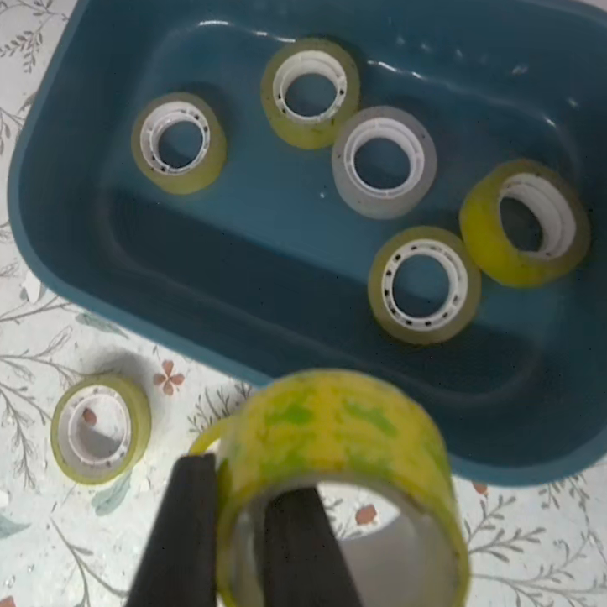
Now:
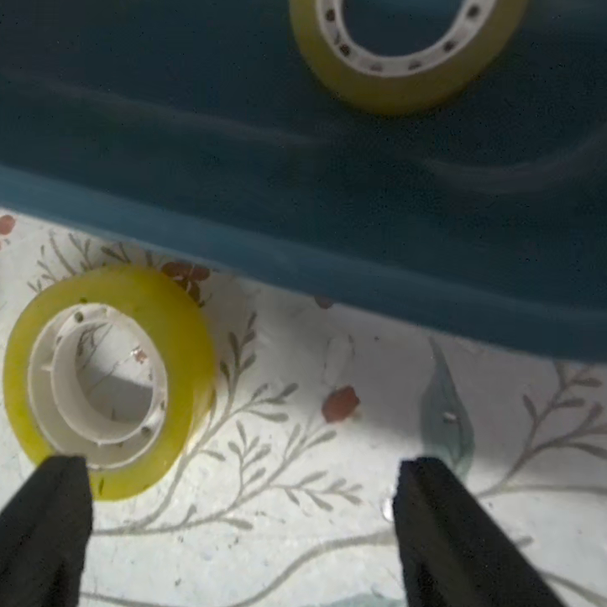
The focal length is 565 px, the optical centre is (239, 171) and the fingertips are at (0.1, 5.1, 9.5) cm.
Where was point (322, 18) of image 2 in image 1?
[383, 292]
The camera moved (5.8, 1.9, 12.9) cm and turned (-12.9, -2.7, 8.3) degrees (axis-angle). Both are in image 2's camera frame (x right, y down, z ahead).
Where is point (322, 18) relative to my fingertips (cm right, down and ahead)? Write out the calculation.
Match in image 1: (383, 292)
Lens distortion: small, but non-square pixels can throw off triangulation
Estimated depth ≈ 11.7 cm
Right of the camera ≈ 1.7 cm
Down from the camera ≈ -3.0 cm
Offset = (right, down, depth) − fingertips = (1.7, -3.0, 11.7) − (0.1, 5.1, 9.5) = (1.6, -8.1, 2.2) cm
Is that point where the fingertips would close? no
